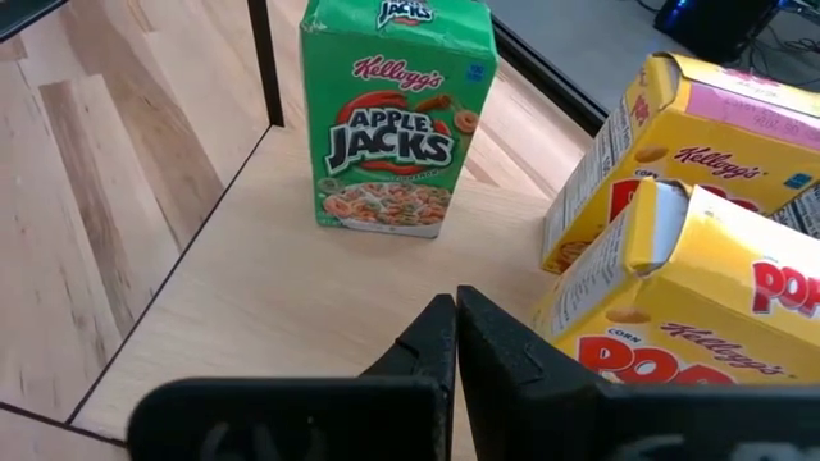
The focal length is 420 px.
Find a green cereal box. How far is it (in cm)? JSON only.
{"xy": [400, 59], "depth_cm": 15.6}
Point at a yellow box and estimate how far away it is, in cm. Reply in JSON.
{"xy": [710, 127], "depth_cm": 15.3}
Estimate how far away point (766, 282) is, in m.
0.101
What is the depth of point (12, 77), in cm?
33.2
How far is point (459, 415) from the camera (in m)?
0.197
